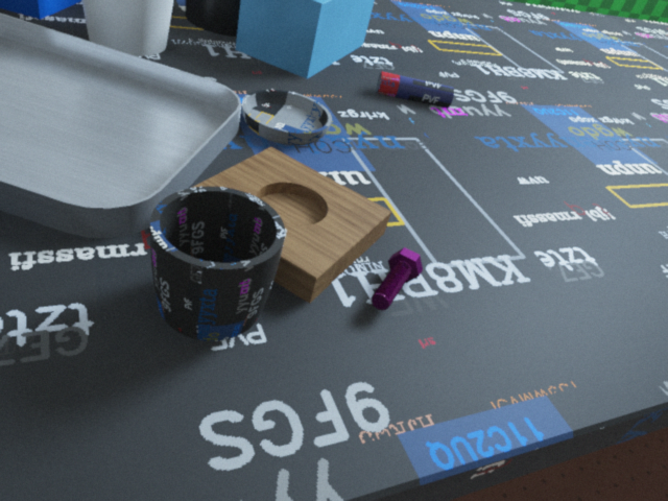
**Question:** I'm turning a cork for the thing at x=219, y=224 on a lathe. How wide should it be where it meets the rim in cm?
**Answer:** 4.6 centimeters.

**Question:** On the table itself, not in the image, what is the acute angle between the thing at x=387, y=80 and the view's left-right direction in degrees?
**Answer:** 0°.

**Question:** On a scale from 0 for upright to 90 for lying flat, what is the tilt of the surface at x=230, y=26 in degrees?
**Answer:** 2°.

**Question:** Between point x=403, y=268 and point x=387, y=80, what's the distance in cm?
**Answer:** 24.0 centimeters.

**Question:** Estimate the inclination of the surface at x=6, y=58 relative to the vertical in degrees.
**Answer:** 90°.

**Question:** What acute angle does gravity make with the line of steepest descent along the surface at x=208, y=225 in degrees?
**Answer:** 4°.

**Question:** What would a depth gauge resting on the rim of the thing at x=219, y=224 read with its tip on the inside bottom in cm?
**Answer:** 4.1 centimeters.

